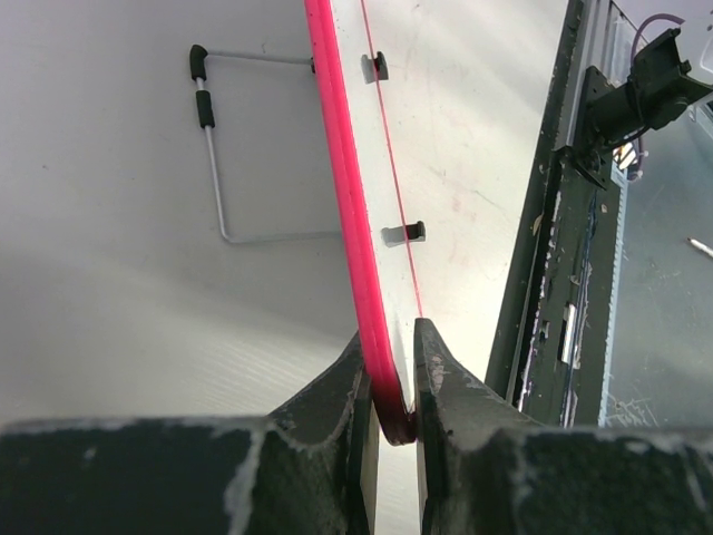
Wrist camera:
Compared with the point at x=596, y=165, is the point at x=487, y=206 closer to the camera? Yes or no?

yes

At what distance from the camera does the point at x=449, y=98 appear (inches)? Roughly is fine. Tell me briefly.

It's about 20in away.

hey which is further back, the point at x=285, y=86 or the point at x=282, y=356
Tell me briefly.

Farther: the point at x=285, y=86

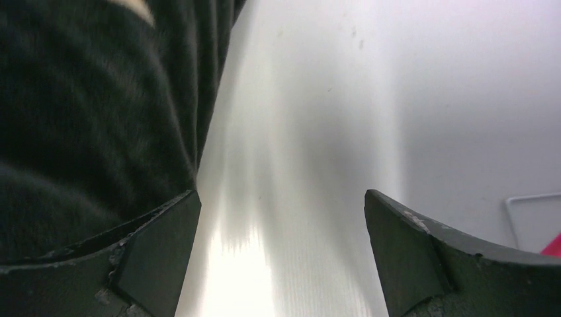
At what distance from the camera does the point at x=309, y=134 appear (inches)? Roughly is fine. Tell me briefly.

It's about 11in away.

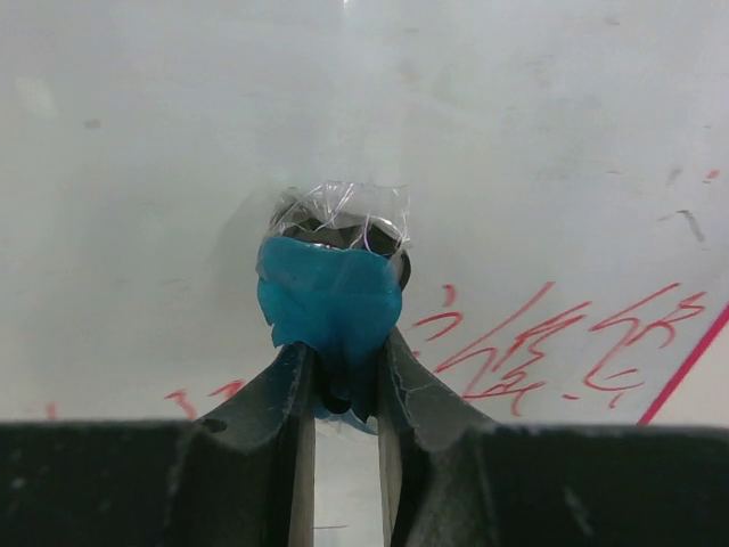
At what distance from the camera does the point at x=272, y=388 appear (inches)? Roughly is fine. Tell me briefly.

It's about 4in away.

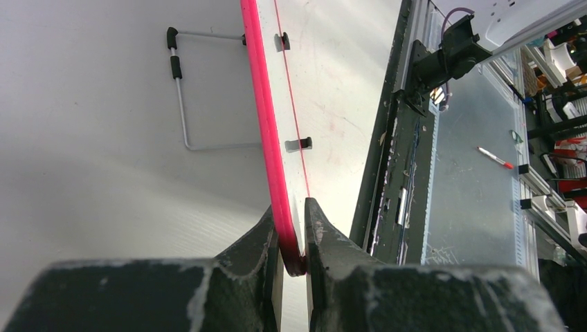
At what distance from the camera does the point at x=306, y=145 appear (inches)? Roughly is fine. Tell me briefly.

It's about 17in away.

